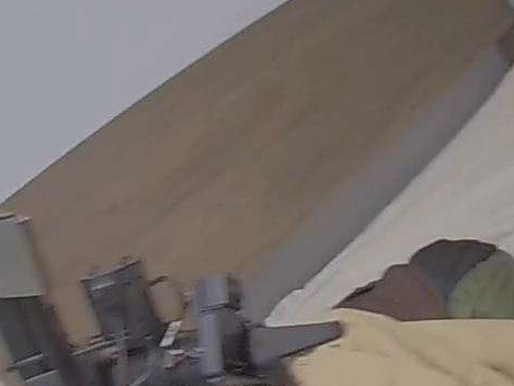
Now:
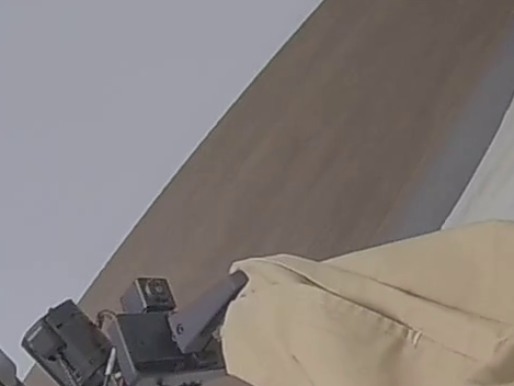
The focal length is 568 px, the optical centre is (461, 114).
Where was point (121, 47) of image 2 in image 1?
out of view
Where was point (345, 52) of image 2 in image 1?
[343, 24]
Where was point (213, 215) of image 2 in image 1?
[181, 135]
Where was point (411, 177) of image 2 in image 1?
[365, 157]
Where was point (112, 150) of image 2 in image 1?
[100, 41]
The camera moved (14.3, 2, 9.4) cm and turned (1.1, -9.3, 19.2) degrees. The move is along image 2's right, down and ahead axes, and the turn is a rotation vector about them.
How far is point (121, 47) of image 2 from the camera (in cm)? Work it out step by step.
Same point in image 1: out of view, so can't triangulate
Estimated depth ≈ 110.5 cm
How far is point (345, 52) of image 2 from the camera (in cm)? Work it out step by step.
Same point in image 1: (343, 24)
Lens distortion: small
With the camera's turn undone = (343, 24) rotated by (-1.1, 9.3, -19.2) degrees = (415, 65)
Shift in x = 415 - 345 = 70 px
Pixels from centre = 415 - 461 = -46 px
Depth = (focal length * move right - pixels from centre * move ahead) / shift = (568 * 14.3 - (-46) * 9.4) / 70 = (8122.4 - (-432.4)) / 70 = 8554.8 / 70 = 122.2 cm
